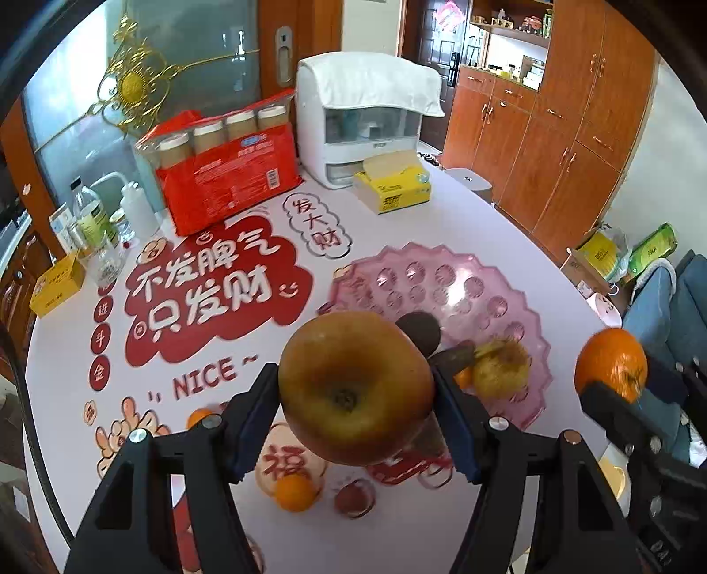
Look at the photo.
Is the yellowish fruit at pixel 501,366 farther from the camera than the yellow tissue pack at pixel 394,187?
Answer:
no
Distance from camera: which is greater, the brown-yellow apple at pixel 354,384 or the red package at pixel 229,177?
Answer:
red package
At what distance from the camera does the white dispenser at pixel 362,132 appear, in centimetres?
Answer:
47.0
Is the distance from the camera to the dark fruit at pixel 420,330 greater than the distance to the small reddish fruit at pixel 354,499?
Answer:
yes
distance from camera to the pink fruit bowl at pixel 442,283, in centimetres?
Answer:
35.9
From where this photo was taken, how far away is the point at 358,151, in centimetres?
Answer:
48.1
